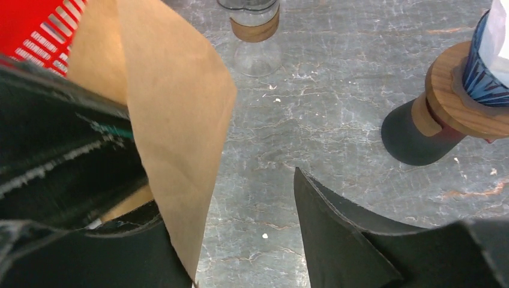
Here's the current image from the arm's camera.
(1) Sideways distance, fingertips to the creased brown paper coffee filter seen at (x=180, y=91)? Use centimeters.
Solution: 2.4 cm to the left
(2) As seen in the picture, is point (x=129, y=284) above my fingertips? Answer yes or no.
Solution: no
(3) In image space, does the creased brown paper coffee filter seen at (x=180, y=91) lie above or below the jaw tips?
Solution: above
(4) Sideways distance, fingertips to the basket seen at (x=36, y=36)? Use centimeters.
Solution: 29.3 cm to the left
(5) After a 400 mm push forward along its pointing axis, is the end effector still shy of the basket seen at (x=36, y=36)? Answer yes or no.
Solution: no
